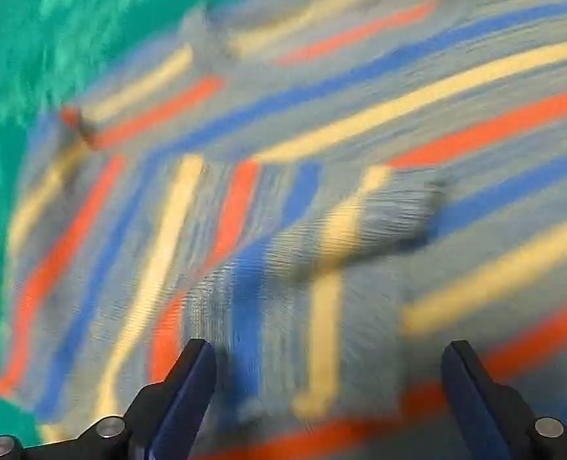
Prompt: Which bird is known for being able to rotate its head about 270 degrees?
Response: The owl

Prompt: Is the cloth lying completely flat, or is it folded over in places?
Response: Folded over in places

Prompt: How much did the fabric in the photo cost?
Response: The photo can't tell that

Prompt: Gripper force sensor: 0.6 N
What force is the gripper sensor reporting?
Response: The gripper force sensor reports 0.6 N.

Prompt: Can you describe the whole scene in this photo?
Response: A piece of striped fabric lies on a green surface, with part of it bunched and folded over. Two dark gripper fingertips reach in from the bottom edge, and the picture is rather blurry.

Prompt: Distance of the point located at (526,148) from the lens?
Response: 0.122 metres

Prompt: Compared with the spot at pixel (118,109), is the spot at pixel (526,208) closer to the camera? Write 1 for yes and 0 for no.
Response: 1

